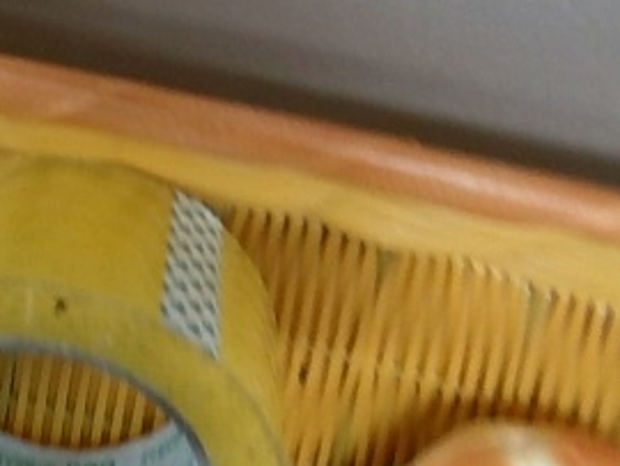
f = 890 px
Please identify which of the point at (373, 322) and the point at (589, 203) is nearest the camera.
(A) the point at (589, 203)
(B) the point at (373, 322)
A
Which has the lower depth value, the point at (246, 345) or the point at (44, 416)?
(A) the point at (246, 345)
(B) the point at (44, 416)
A
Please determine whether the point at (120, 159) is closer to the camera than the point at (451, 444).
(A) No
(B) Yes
B
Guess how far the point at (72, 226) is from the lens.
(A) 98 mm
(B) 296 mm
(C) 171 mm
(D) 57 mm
C
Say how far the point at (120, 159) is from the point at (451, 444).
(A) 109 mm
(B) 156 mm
A
